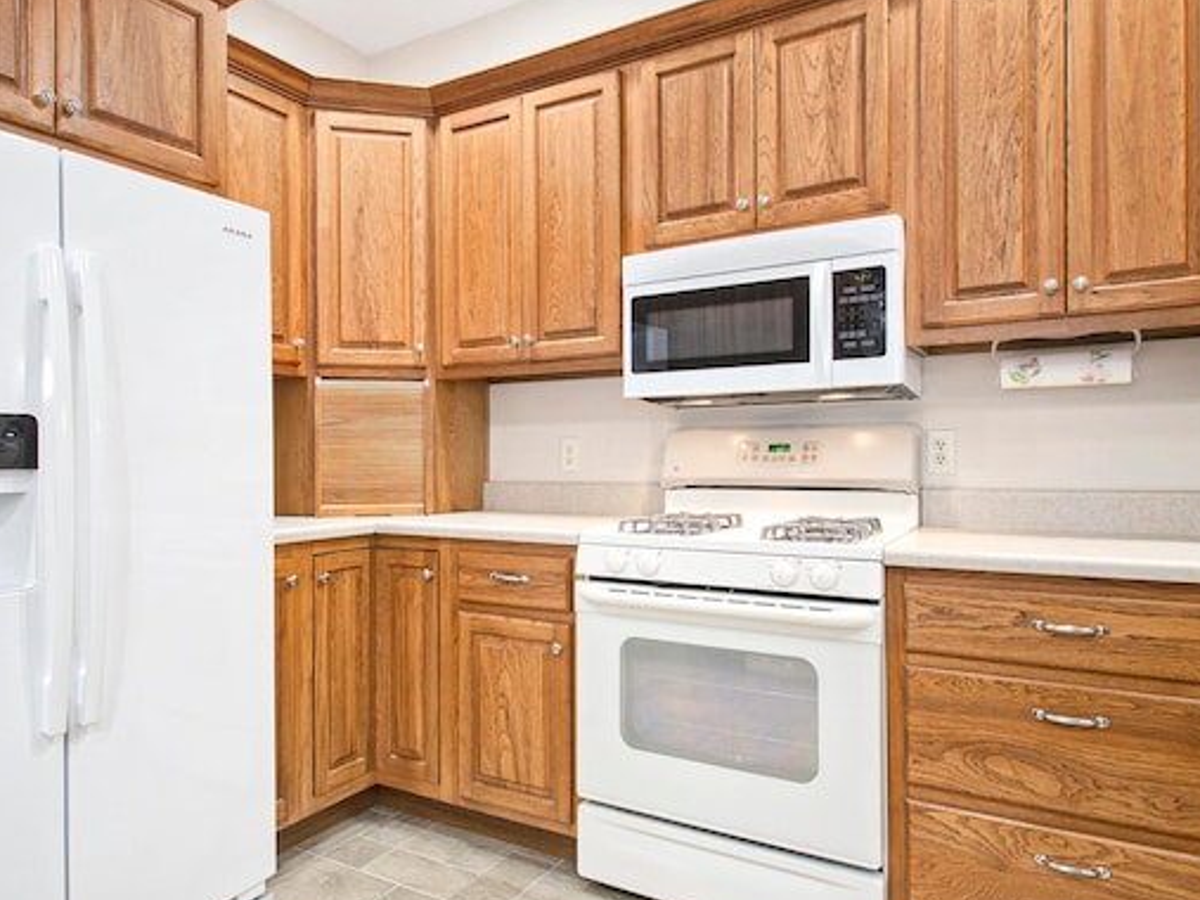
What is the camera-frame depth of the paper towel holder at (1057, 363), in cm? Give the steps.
Edge pixels: (990, 357), (1141, 348)
True size parallel to the image plane ≈ 39.0 cm
Size in the image = sqrt((1141 - 990)^2 + (357 - 348)^2) = 151 px
Focal length ≈ 820 px
Depth = focal length * true size / size in the image = 820 * 39.0 / 151 = 211.8 cm
